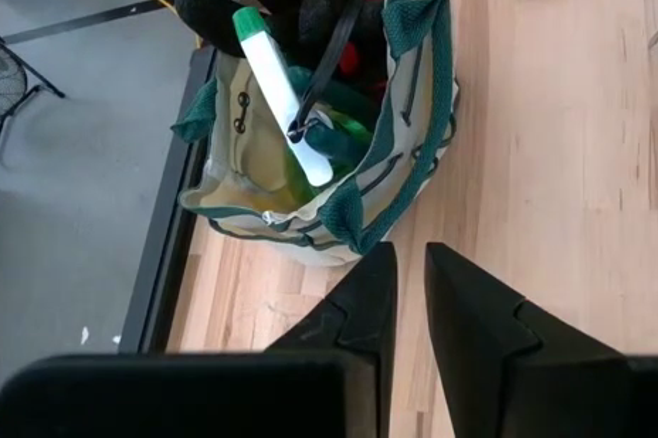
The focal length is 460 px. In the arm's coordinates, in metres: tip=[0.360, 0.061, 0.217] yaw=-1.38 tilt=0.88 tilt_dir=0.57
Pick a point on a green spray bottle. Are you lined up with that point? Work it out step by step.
Green spray bottle: at (272, 84)
Spot straight below the gripper: (530, 354)
Gap right in the picture ≈ -0.080 m
Gap up in the picture ≈ 0.109 m
Picture right, in the arm's axes = (cos(yaw), sin(yaw)) = (cos(-1.38), sin(-1.38)) = (0.190, -0.982)
Picture up, in the arm's axes = (-sin(yaw), cos(yaw)) = (0.982, 0.190)
Move = gap right · picture right + gap up · picture up = -0.080 · (0.190, -0.982) + 0.109 · (0.982, 0.190) = (0.092, 0.099) m
Goal = tip + move = (0.360, 0.061) + (0.092, 0.099) = (0.452, 0.160) m
Length of the move = √(0.092² + 0.099²) = 0.135 m
Lined up (within 0.02 m)? 0.135 ≥ 0.02, so no
